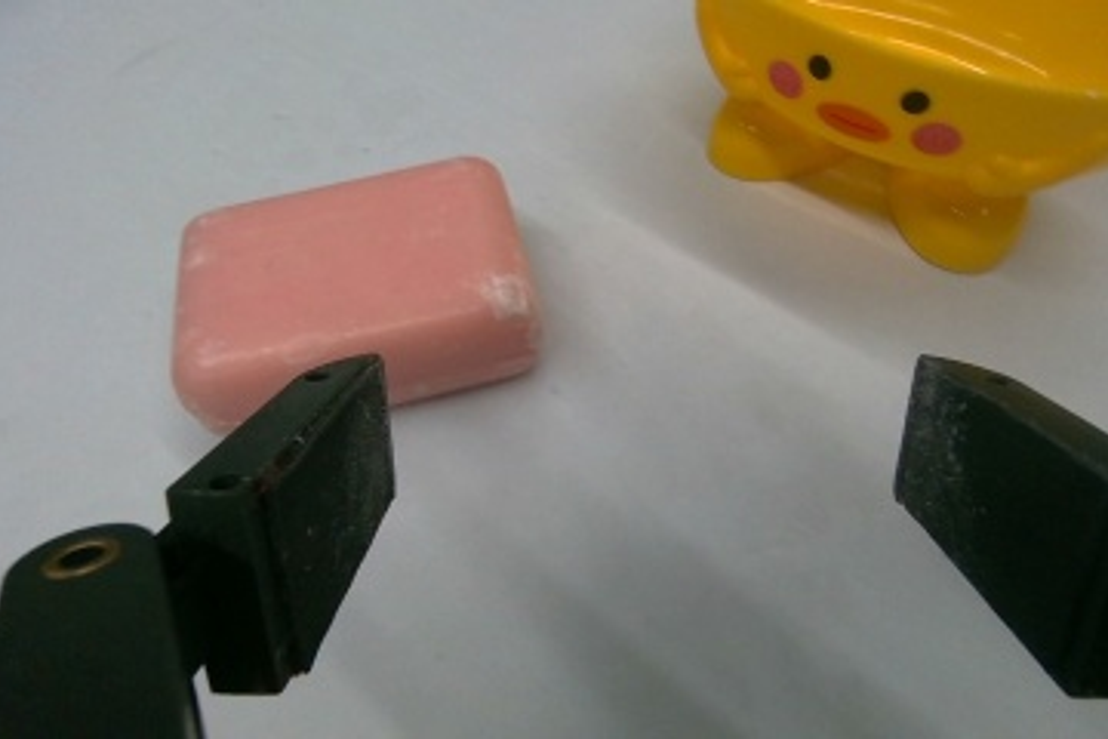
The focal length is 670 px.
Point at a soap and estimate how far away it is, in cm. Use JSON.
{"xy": [346, 284], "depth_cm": 14.1}
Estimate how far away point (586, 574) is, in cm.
13.6
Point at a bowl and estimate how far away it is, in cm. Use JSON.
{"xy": [983, 93], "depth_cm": 12.8}
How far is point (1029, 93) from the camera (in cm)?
12.6
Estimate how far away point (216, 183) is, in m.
0.201
